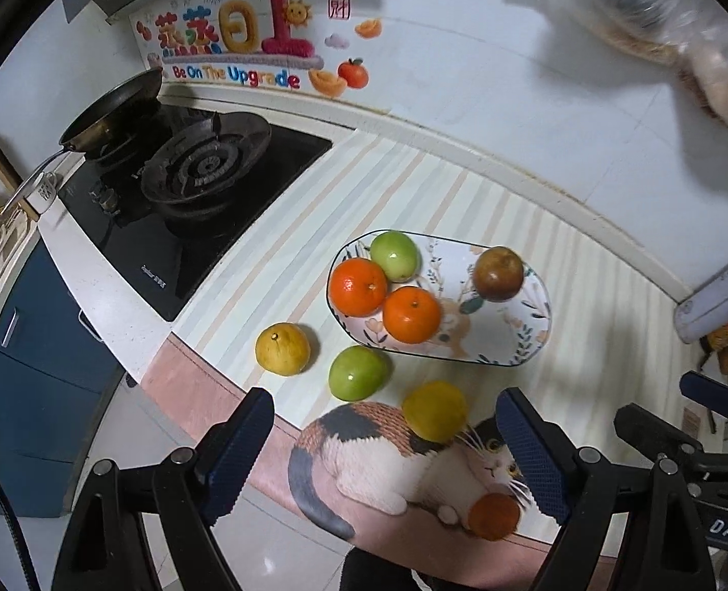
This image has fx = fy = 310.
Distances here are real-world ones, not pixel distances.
Between the spot at (376, 203) and the spot at (530, 327), the distance is 28 centimeters.
The distance from the camera to the spot at (610, 346) is 35 centimeters.
The distance between the lens and the spot at (280, 389) is 33 centimeters.
From where the picture was taken, the spot at (433, 472) is about 29 centimeters away.
From where the picture was taken, the spot at (376, 203) is about 45 centimeters away.
